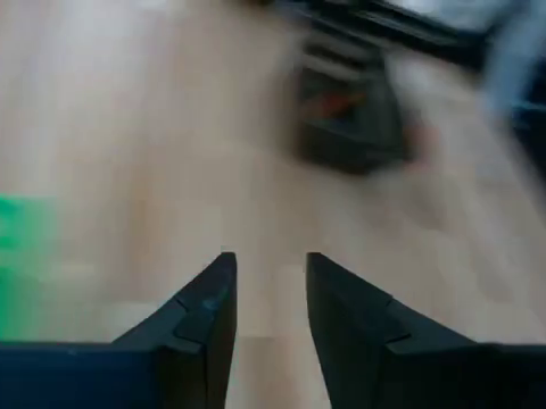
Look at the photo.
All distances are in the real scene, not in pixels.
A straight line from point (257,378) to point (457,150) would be 35.3 centimetres long.
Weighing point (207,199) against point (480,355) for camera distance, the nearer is point (480,355).
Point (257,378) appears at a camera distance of 21.0 centimetres.
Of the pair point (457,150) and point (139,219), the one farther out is point (457,150).
